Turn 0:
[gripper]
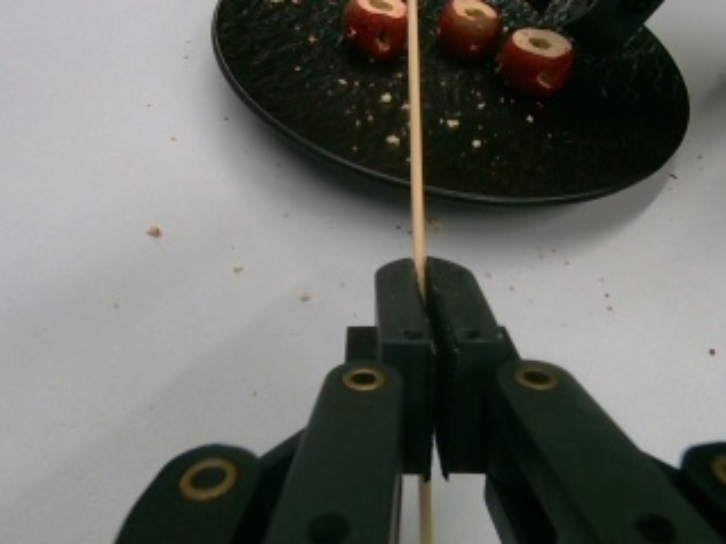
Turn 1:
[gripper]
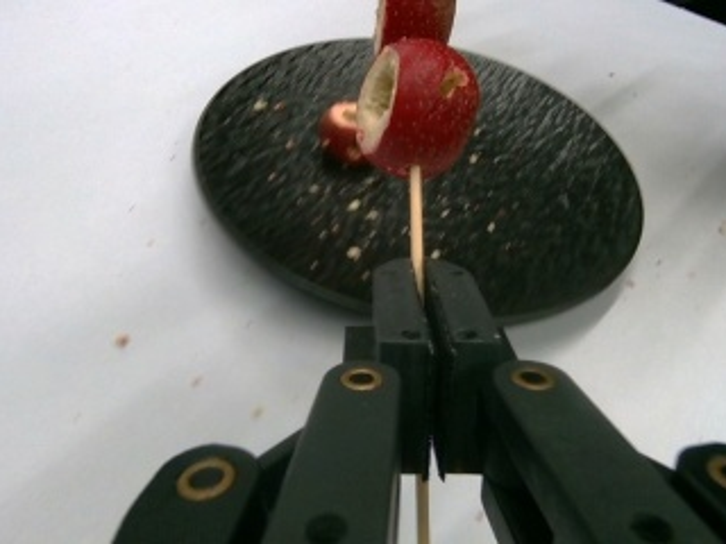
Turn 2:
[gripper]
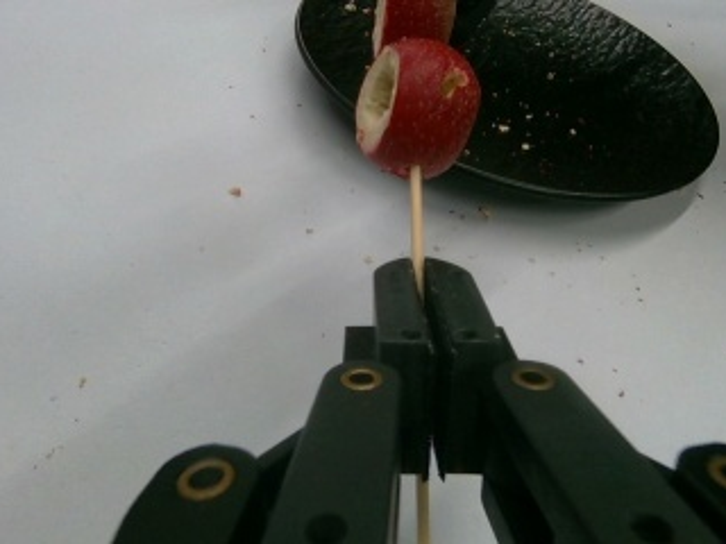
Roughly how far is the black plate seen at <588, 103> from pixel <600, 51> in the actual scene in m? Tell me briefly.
About 0.055 m, straight-line.
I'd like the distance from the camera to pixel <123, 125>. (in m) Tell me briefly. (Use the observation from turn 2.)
About 0.197 m from the camera.
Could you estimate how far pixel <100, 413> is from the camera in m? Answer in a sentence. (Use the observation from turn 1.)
It's roughly 0.158 m from the lens.
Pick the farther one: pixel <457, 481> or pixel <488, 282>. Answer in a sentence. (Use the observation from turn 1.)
It's pixel <488, 282>.
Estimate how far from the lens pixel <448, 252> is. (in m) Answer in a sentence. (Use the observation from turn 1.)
It's roughly 0.206 m from the lens.
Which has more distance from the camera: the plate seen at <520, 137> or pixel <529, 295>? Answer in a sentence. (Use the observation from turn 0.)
That's the plate seen at <520, 137>.
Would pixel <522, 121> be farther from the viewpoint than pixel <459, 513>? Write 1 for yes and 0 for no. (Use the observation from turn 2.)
1
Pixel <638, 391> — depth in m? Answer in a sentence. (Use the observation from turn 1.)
I'd say 0.184 m.
